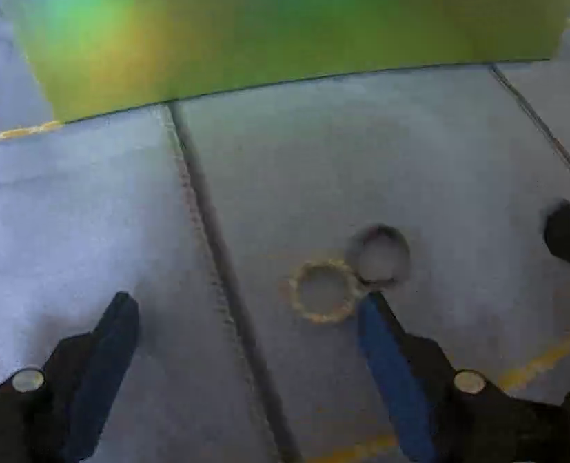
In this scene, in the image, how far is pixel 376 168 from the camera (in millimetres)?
158

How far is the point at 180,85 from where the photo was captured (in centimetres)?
16.3

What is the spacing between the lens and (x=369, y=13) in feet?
0.505

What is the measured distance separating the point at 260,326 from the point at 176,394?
0.108 feet

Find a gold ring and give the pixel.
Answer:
[322, 290]

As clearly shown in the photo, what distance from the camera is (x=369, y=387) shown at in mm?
119

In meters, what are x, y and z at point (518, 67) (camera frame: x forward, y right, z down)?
(0.201, 0.135, -0.088)

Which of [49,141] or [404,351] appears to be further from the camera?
[49,141]

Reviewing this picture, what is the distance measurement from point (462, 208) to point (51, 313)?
0.150 meters

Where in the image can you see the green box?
[293,27]

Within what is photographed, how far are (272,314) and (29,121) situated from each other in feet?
0.452

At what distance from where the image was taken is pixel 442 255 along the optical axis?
14.2 cm

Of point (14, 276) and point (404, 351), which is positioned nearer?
point (404, 351)

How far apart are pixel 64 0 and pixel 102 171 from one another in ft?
0.218

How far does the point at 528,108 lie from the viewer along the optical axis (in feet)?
0.604

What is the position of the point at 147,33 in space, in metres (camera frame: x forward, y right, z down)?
(0.136, -0.049, -0.072)

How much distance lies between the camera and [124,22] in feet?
0.423

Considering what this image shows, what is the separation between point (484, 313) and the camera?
0.132 meters

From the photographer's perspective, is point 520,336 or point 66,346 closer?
point 66,346

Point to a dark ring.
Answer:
(380,254)
